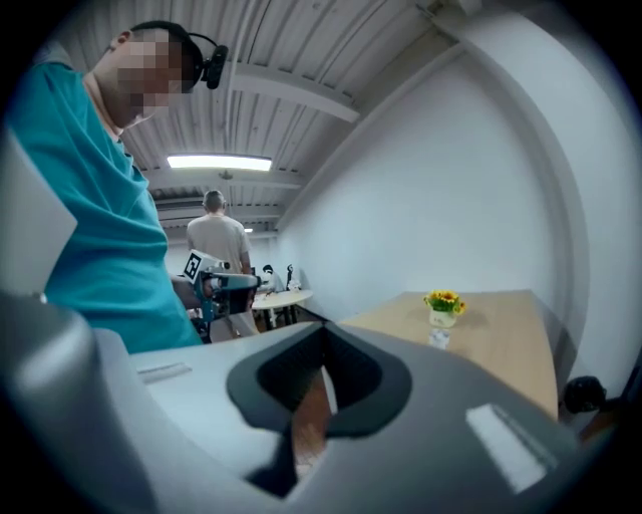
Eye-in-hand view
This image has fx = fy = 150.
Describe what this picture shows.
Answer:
A wide-angle view past a gripper shows a person in a teal shirt on the left, another person standing farther back, and a small pot of yellow flowers on a light wooden table by a white wall.
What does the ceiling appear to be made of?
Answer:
It seems to be made of ridged metal sheeting painted white.
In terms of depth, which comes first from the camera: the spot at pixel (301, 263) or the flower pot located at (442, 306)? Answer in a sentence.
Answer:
It looks like the flower pot located at (442, 306) is nearer.
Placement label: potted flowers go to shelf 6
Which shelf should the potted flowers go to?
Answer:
Shelf 6
